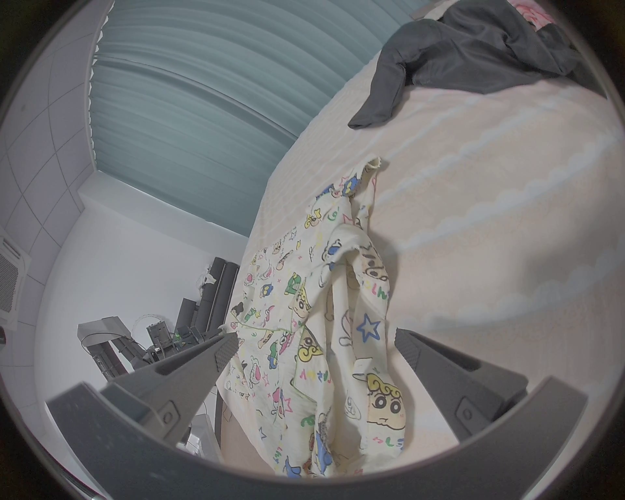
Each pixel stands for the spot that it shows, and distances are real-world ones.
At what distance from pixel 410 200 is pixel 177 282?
2.591 meters

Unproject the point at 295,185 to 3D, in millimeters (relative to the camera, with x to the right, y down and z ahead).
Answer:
(-59, -226, 569)

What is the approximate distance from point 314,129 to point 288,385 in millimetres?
957

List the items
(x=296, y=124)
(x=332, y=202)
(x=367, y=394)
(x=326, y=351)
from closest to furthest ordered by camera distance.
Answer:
(x=367, y=394)
(x=326, y=351)
(x=332, y=202)
(x=296, y=124)

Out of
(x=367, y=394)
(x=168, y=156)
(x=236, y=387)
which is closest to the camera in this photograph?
(x=367, y=394)

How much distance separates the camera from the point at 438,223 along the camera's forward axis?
13.3 centimetres

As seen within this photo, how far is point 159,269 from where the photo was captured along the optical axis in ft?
5.753

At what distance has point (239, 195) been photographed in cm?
179.0

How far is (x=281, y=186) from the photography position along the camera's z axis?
762 millimetres

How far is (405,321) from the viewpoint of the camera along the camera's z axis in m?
0.129

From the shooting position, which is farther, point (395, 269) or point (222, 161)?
point (222, 161)

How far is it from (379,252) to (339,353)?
0.367 ft

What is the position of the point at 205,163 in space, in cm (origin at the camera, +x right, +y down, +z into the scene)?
(-107.8, -87.6, 141.4)

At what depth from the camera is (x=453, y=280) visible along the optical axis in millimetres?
107

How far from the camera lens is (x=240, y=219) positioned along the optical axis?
7.014 ft

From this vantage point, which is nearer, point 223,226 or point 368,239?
point 368,239

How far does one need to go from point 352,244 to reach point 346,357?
0.318 feet

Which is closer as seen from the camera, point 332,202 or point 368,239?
point 368,239

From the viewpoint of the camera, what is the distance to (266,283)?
418mm

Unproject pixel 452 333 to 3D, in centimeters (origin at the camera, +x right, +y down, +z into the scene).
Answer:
(10.3, 6.1, 9.3)

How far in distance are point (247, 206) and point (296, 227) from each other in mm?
1786

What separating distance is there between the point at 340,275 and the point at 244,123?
1.535 m

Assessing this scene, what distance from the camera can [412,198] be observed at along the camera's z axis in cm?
16.6
